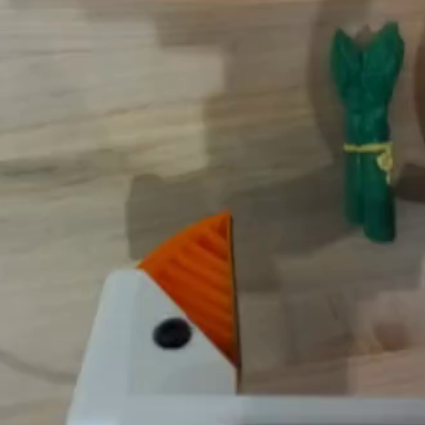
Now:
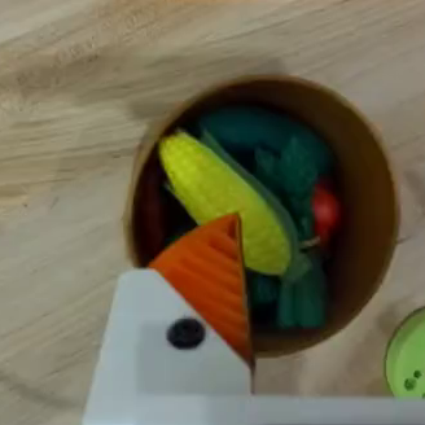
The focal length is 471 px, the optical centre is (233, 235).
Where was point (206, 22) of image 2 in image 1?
out of view
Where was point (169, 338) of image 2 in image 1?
on the gripper
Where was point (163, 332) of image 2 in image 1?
on the gripper
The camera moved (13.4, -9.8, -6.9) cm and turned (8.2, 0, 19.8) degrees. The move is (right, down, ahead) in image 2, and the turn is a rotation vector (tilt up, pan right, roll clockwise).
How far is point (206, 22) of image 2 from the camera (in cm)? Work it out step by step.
Same point in image 1: out of view, so can't triangulate
Depth by eye ≈ 30.6 cm
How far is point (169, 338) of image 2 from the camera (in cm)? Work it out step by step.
Same point in image 1: it moves with the camera, so can't triangulate
Depth by eye ≈ 11.2 cm
